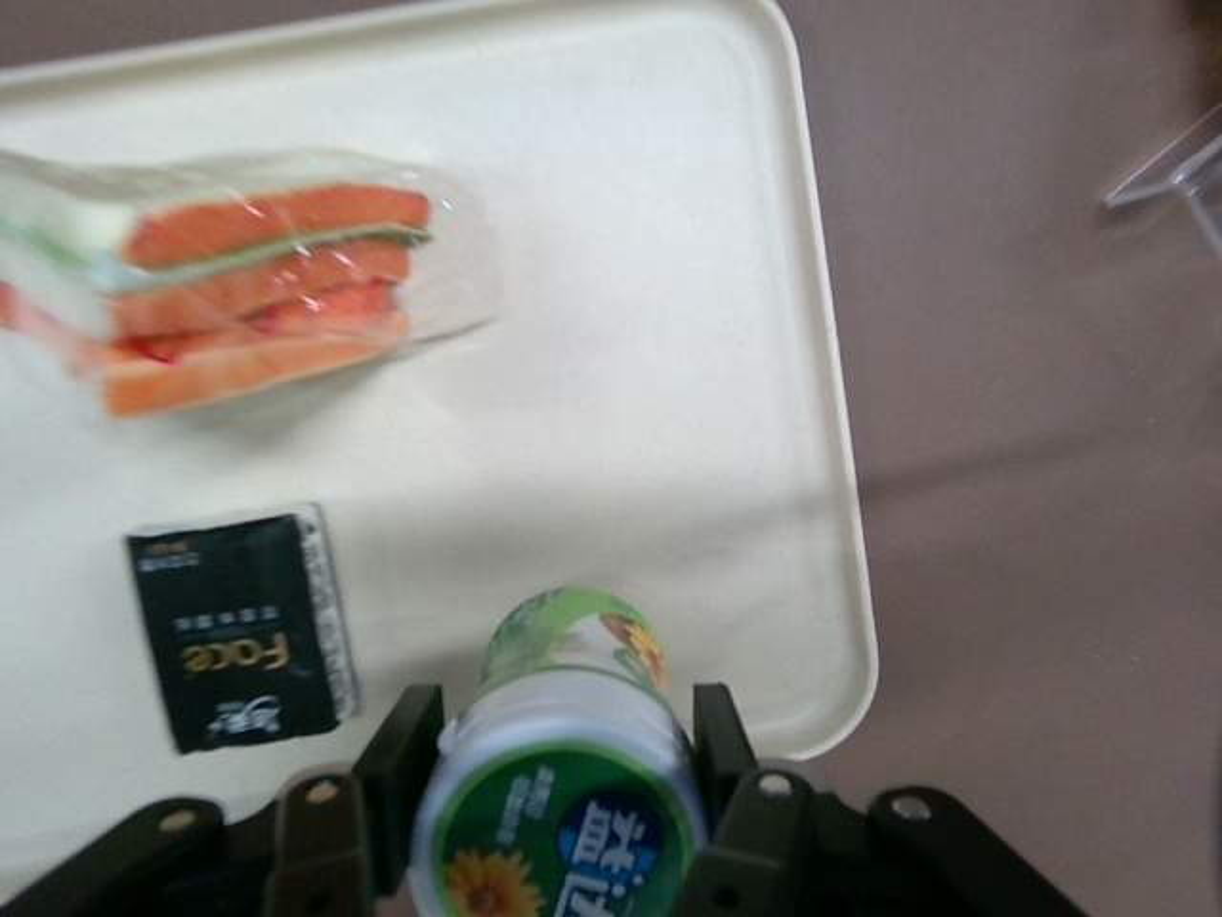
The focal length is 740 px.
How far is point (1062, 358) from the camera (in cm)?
25.9
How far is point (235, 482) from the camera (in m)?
0.25
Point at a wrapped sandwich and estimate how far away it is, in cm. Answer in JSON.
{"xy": [249, 287], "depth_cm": 17.4}
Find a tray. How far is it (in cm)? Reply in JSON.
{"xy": [632, 249], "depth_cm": 24.7}
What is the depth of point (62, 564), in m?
0.26
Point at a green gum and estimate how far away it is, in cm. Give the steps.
Position in the image: (562, 763)
Endpoints: (440, 752), (690, 752)
Span in the image = 690 - 440 = 250 px
True span ≈ 4.3 cm
Distance from the camera = focal length · true span / span in the image = 740 · 4.3 / 250 = 12.7 cm
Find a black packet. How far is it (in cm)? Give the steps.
Position in the image: (245, 625)
Endpoints: (226, 527), (263, 743)
Span in the image = √((263 - 226)² + (743 - 527)²) = 219 px
True span ≈ 7.2 cm
Distance from the camera = focal length · true span / span in the image = 740 · 7.2 / 219 = 24.3 cm
